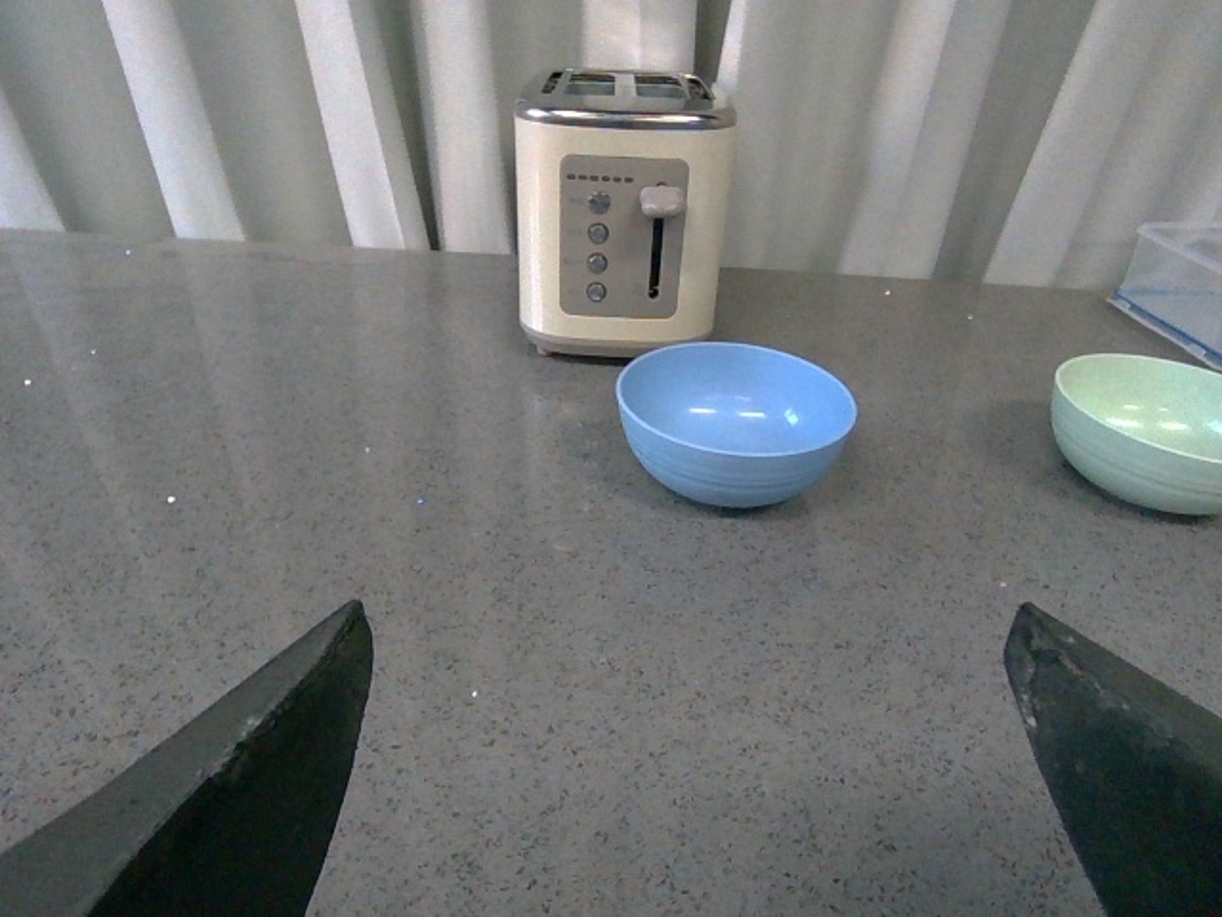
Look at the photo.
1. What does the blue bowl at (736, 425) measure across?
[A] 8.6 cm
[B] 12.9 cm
[B]
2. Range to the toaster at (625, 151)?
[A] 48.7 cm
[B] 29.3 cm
[A]
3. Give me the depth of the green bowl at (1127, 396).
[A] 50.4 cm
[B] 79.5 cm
[A]
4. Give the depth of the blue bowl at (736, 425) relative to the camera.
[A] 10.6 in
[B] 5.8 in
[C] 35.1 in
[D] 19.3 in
[D]
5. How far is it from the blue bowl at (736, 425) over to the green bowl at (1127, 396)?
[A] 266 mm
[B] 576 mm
[A]
